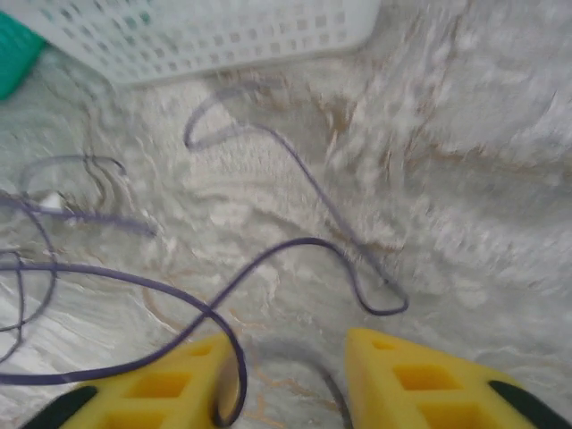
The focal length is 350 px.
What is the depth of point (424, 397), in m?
0.059
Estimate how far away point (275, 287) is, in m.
0.171
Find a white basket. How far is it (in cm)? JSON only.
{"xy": [134, 40], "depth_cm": 21.0}
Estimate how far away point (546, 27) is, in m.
0.201
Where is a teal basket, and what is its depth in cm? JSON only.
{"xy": [21, 44], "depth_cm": 30.0}
